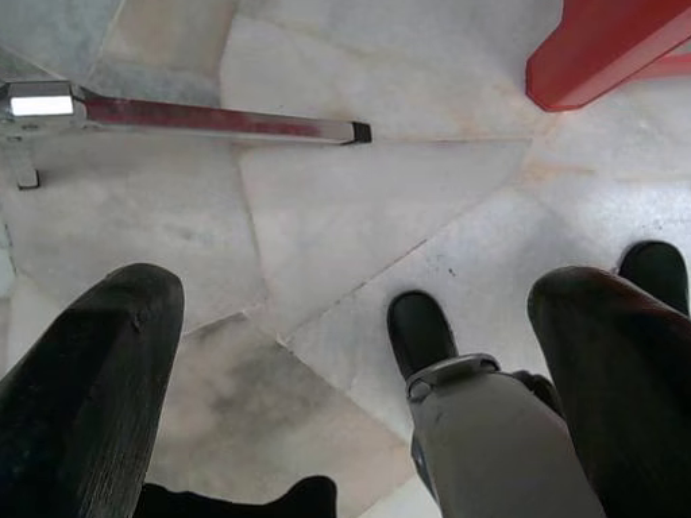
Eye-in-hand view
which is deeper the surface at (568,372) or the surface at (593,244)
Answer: the surface at (593,244)
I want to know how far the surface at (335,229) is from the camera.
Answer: around 0.645 m
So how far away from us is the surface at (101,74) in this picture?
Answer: around 0.640 m
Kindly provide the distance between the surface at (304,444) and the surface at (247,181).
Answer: around 0.324 m
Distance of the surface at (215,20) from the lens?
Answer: around 0.631 m
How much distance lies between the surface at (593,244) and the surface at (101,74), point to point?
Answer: around 0.605 m
